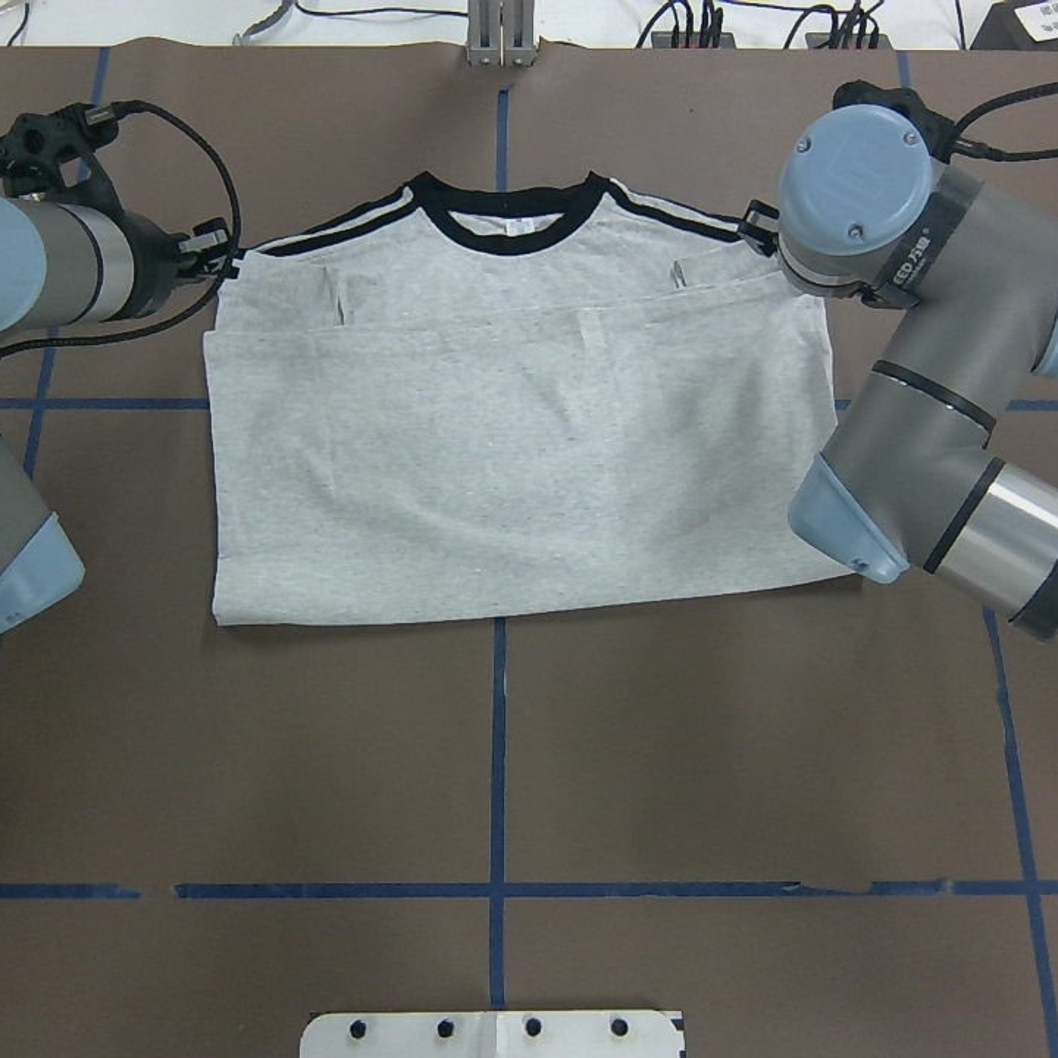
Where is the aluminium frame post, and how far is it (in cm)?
(498, 33), 99.2 cm
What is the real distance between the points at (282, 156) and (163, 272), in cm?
34.1
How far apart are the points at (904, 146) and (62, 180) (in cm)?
51.3
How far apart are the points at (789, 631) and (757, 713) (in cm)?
7.3
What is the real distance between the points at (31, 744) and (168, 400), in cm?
30.5
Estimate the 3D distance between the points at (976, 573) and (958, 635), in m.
0.290
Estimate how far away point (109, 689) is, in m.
0.804
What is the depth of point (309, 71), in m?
1.026
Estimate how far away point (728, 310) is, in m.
0.925
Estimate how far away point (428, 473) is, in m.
0.866
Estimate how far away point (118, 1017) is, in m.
0.721
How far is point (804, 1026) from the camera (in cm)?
72.9
